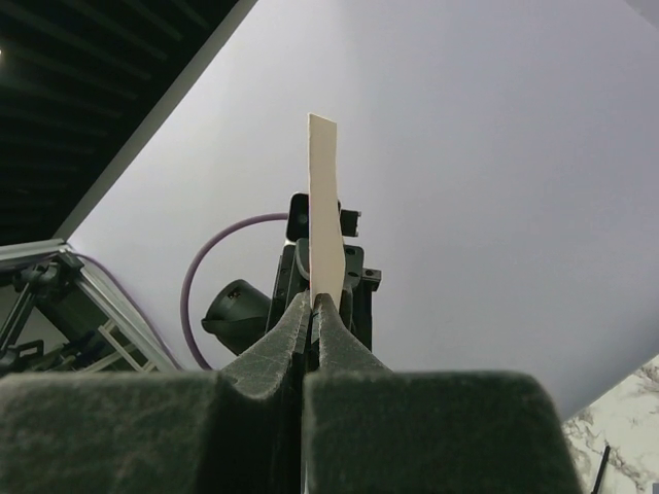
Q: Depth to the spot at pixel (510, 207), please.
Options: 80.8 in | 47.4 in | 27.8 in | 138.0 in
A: 27.8 in
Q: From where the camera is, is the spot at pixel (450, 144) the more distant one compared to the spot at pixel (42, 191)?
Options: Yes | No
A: No
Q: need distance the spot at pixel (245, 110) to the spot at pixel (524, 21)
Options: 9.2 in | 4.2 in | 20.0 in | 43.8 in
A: 20.0 in
